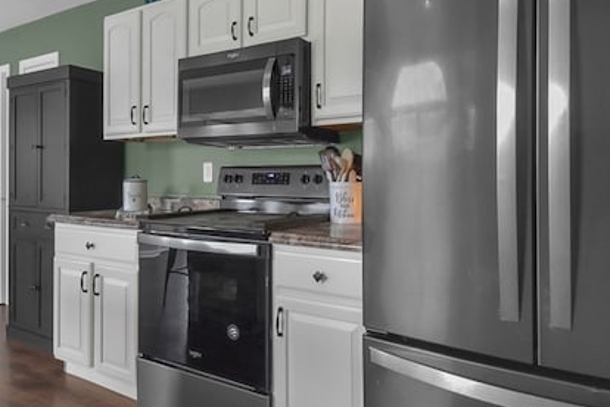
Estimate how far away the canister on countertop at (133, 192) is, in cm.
318.4
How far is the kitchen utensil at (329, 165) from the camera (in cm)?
237.9
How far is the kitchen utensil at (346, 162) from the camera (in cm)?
232.4
